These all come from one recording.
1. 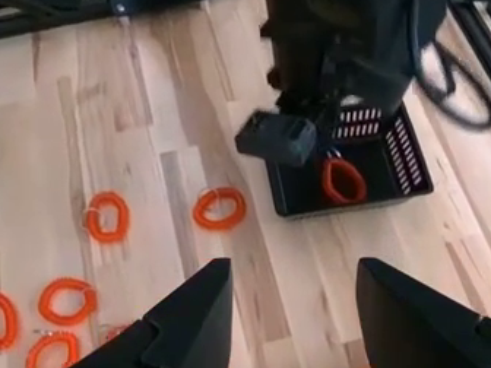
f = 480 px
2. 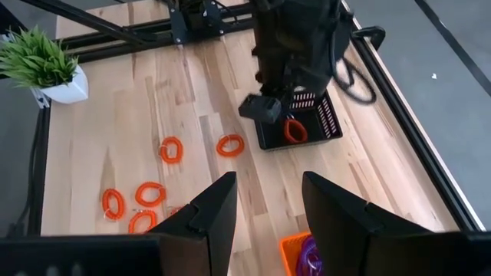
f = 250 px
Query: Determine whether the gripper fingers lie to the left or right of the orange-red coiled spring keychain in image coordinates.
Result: Right
